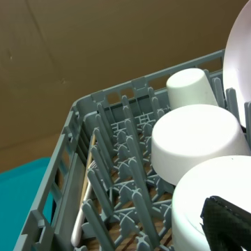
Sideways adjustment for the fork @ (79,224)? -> left by 2.3 centimeters
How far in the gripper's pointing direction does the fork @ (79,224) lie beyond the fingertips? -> 13.6 centimeters
